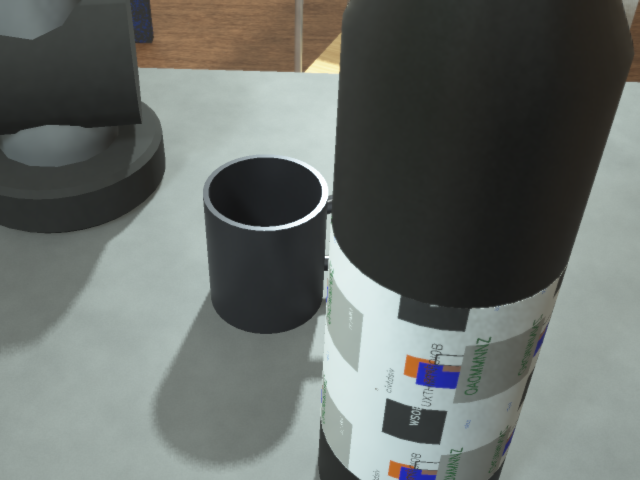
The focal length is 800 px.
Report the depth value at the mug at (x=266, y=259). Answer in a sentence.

The mug at (x=266, y=259) sits about 17 inches away.

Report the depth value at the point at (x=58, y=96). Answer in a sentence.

The point at (x=58, y=96) sits about 19 inches away.

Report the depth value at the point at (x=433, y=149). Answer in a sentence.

The point at (x=433, y=149) sits about 9 inches away.

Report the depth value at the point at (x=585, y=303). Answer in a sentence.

The point at (x=585, y=303) sits about 19 inches away.

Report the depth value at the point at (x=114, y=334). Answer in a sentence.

The point at (x=114, y=334) sits about 18 inches away.

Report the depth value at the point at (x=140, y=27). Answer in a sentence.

The point at (x=140, y=27) sits about 90 inches away.

